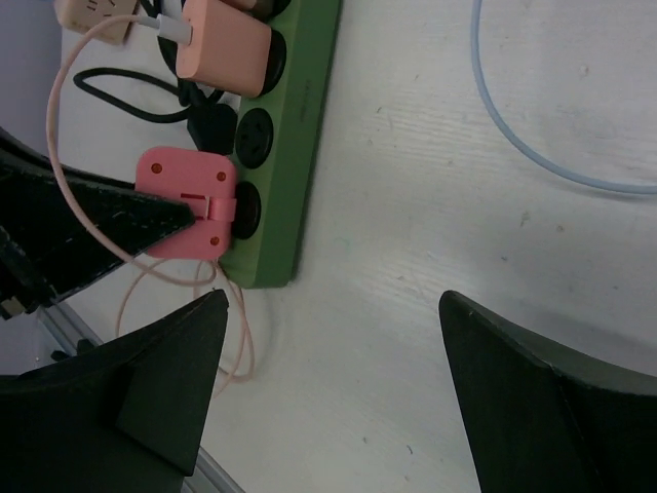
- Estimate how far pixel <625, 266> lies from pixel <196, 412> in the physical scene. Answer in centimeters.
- Roughly 16.8 cm
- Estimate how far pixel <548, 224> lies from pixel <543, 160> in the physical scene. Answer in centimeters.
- Roughly 2.8 cm
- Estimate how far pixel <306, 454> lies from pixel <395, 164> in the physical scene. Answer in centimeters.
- Roughly 20.6 cm
